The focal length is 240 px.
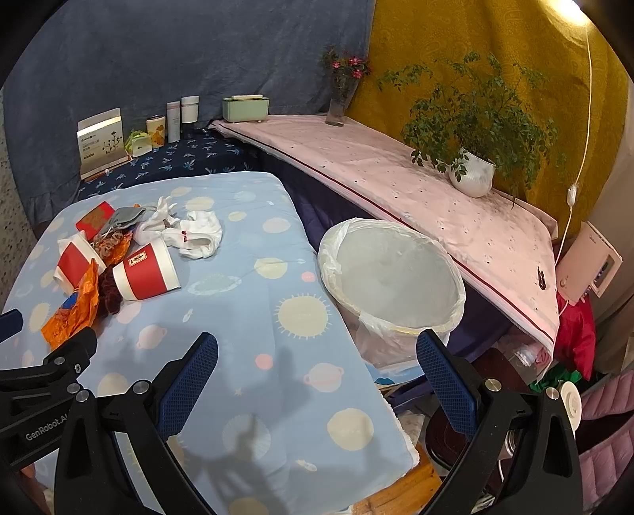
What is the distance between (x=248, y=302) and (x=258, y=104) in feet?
3.08

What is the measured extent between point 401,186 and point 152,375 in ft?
2.11

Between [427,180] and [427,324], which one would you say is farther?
[427,180]

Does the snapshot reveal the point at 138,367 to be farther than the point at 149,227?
No

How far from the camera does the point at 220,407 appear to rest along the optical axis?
0.658 ft

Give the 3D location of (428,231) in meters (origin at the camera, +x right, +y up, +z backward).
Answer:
(0.212, 0.068, -0.440)

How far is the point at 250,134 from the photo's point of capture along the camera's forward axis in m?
0.76

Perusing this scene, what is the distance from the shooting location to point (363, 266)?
1.685 feet

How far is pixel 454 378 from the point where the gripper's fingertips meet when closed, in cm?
7.5

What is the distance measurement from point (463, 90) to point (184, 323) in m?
1.15

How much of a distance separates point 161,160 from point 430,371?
95.8 cm

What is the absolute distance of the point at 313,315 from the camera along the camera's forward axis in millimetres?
302

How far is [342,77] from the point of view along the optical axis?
92.8 centimetres

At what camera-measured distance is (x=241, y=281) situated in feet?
1.06

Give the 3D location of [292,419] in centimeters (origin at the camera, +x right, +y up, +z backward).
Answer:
(-2.6, -15.0, -20.6)

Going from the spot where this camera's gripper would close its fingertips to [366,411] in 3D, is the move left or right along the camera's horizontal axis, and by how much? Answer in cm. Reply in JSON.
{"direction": "right", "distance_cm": 4.9}

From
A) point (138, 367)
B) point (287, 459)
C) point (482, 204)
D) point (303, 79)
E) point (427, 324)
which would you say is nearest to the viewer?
point (287, 459)

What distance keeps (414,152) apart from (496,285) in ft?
1.64

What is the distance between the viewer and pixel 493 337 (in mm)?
519

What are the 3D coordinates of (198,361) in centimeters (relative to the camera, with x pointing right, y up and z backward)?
(-4.9, -3.9, -8.7)

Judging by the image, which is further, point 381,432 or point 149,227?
point 149,227

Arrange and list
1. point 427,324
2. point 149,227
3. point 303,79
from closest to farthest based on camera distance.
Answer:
1. point 149,227
2. point 427,324
3. point 303,79

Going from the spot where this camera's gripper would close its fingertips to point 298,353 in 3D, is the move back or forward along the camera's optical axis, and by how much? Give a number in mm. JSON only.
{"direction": "forward", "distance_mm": 132}

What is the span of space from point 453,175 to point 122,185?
1.05 m

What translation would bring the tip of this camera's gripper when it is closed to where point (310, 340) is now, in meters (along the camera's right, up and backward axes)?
(-0.010, -0.049, -0.146)

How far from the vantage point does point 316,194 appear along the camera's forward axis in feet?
2.71

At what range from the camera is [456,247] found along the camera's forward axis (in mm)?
411
